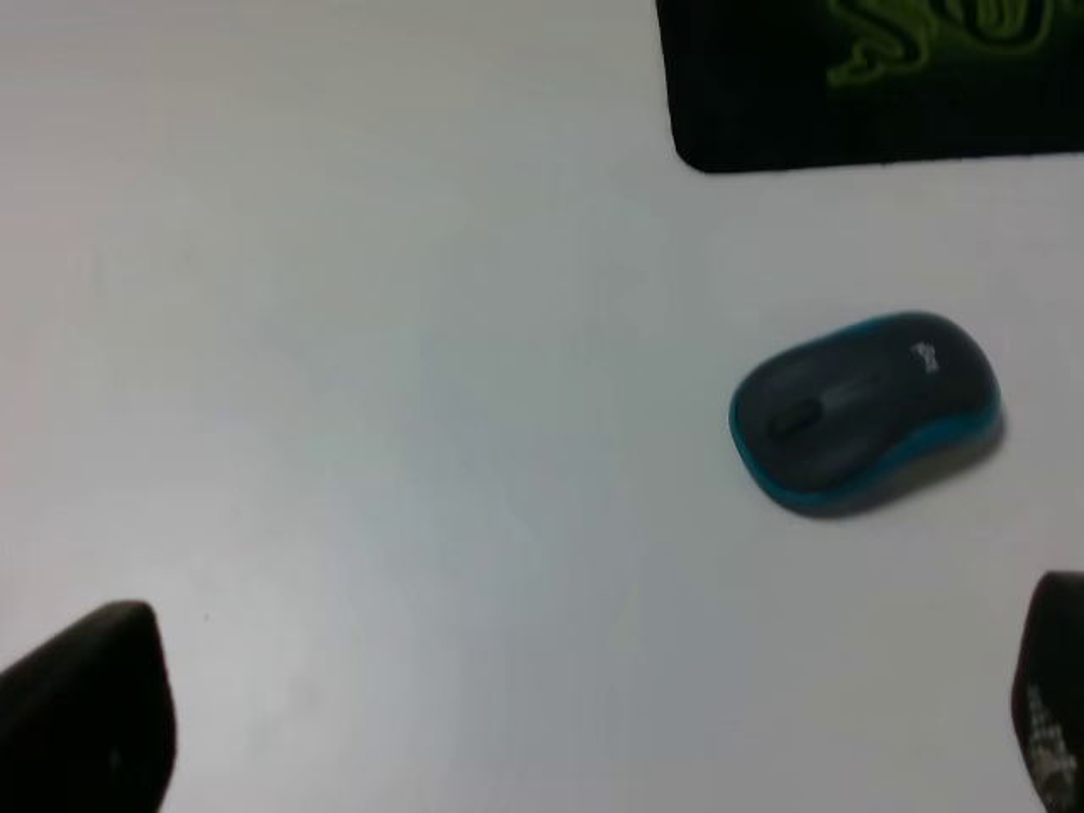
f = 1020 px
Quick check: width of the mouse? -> About 5.5 cm.
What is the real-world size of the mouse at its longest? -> About 9.1 cm.
